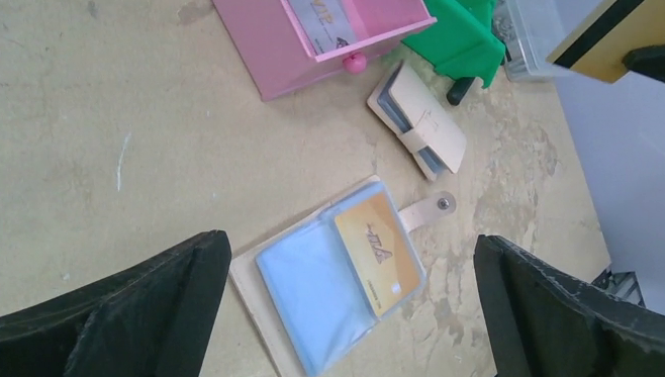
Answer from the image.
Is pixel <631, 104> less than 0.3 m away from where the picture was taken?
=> no
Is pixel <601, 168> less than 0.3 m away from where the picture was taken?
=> no
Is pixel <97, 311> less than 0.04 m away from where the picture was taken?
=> no
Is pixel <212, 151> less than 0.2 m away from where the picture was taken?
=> no
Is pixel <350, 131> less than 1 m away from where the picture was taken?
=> yes
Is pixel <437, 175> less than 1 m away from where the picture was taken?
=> yes
